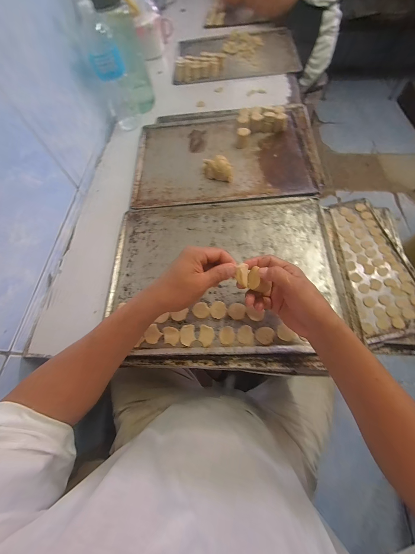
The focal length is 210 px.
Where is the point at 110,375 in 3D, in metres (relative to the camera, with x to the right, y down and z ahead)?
(-0.142, 0.143, 0.318)

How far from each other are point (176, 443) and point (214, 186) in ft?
1.714

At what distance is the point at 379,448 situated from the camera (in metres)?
0.281

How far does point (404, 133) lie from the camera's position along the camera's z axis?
1.542m

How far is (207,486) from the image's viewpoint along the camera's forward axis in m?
0.261

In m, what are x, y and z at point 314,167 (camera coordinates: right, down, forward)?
(0.270, -0.276, 0.529)

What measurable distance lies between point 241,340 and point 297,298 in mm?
138

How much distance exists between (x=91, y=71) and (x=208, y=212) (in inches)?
21.80

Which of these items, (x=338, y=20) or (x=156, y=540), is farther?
(x=338, y=20)

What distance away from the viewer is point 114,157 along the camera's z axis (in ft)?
2.195

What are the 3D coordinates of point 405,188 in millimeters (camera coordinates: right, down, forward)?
(1401, -625, 1484)

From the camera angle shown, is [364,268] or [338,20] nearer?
[364,268]

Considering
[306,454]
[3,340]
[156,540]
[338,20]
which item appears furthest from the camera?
[338,20]

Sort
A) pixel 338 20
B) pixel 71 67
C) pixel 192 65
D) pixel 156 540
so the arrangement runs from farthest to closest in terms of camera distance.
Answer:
pixel 338 20 → pixel 192 65 → pixel 71 67 → pixel 156 540

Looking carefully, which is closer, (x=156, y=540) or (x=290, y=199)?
(x=156, y=540)

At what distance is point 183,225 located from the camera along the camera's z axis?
1.590 feet

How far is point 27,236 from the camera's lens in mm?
430

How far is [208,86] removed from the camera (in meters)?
0.754

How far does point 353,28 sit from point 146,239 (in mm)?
2710

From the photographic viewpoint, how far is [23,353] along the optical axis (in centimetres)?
42.5

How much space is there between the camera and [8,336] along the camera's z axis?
1.305 feet

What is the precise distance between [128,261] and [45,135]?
31.7cm

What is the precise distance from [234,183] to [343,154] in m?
1.673
